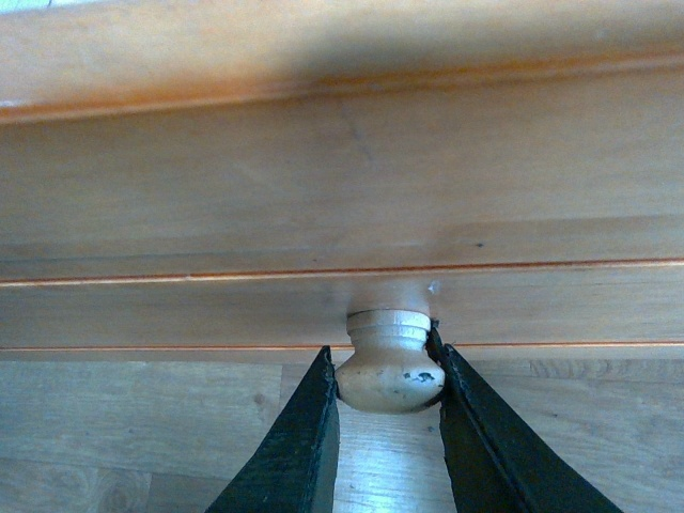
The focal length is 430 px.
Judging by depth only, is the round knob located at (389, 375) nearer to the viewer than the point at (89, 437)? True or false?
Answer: true
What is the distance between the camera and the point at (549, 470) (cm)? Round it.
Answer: Around 6 centimeters.
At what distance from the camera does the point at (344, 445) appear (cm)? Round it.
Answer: It's about 39 centimeters away.
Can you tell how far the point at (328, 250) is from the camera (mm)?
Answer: Estimated at 61 millimeters.
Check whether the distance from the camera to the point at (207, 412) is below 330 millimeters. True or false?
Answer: false
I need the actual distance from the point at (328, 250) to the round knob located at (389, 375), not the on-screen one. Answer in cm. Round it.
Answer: approx 3 centimeters
